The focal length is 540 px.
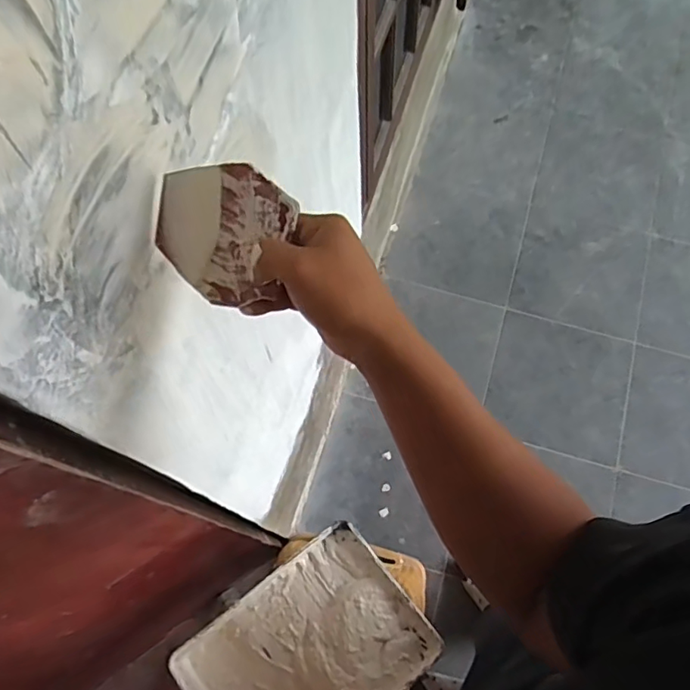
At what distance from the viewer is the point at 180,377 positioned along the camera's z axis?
0.544m

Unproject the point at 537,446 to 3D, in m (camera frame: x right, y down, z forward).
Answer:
(0.520, 0.273, 1.416)

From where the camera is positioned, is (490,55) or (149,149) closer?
(149,149)

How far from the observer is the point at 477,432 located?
36.9 cm

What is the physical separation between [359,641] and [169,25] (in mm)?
834

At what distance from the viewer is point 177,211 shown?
414 mm

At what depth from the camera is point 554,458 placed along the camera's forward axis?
4.464ft

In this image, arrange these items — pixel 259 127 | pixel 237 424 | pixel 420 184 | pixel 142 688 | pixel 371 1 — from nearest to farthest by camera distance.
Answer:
1. pixel 259 127
2. pixel 237 424
3. pixel 371 1
4. pixel 142 688
5. pixel 420 184

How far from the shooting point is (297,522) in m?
1.376

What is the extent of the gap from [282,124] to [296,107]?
4.1cm

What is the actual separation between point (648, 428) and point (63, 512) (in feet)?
4.661

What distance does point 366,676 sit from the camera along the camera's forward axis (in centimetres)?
81.7

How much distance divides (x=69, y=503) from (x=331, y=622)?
1.826 feet

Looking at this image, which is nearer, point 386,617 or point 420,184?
point 386,617

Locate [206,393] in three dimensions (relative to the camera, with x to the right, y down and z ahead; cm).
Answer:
(-15.1, 5.5, 61.3)

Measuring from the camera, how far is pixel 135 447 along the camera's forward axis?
48.6 centimetres

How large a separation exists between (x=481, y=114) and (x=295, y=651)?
5.506 ft

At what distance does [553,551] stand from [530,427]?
1137 millimetres

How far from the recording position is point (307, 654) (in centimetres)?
84.7

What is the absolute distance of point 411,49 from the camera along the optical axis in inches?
50.08

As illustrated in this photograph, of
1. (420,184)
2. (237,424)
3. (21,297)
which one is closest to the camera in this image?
(21,297)

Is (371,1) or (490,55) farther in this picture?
(490,55)

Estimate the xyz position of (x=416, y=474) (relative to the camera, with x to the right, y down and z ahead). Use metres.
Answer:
(0.054, 0.098, 0.401)
